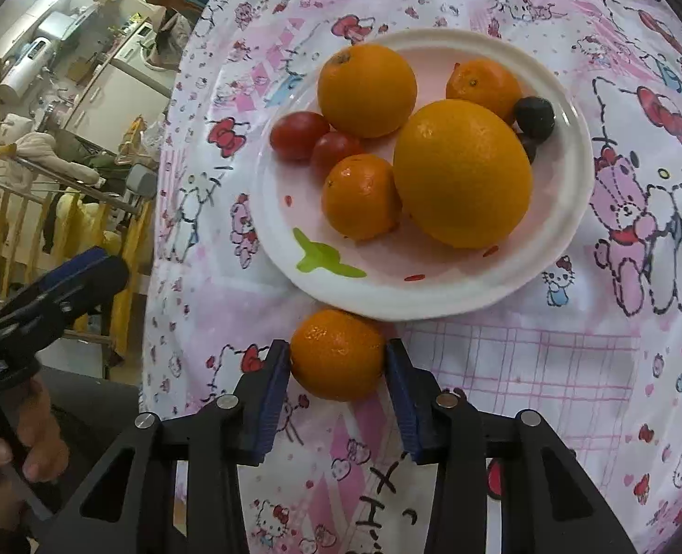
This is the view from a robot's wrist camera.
Distance of the plate at 563,224 from the lens (cm)? Number only. Answer: 9.0
Which of the small mandarin at 338,354 and point 262,196 is the camera farther from? Answer: point 262,196
Can you tell how far the cloth at 511,375 is from the camera (cm)? Number only. Answer: 10.2
